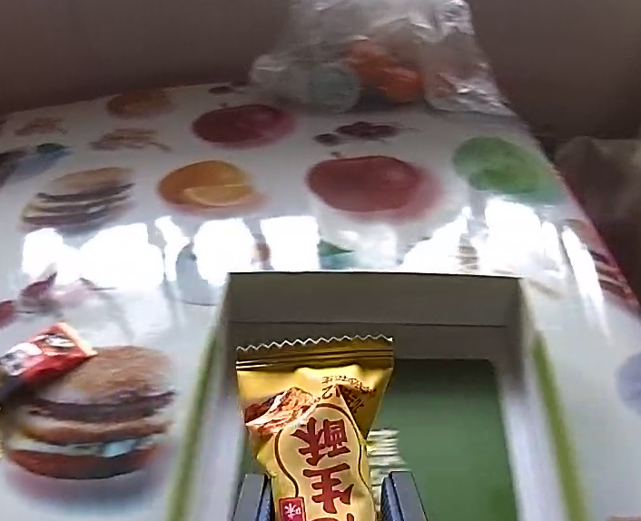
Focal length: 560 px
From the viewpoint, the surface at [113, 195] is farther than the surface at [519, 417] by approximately 0.175 m.
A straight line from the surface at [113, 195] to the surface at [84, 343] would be 0.159 m long.
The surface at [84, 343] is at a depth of 0.292 m.
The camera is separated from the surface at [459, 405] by 0.249 m.
